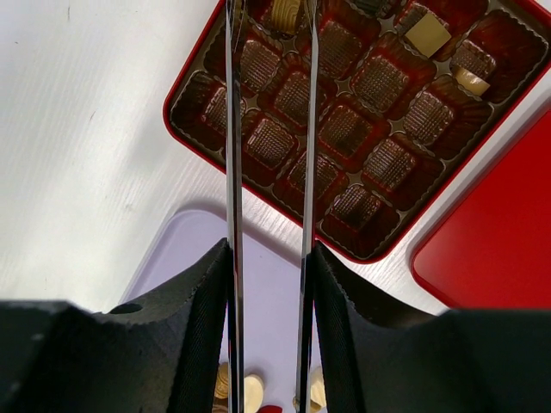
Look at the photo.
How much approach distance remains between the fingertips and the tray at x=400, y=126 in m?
0.127

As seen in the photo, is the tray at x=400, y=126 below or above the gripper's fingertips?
above

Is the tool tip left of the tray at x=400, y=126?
yes

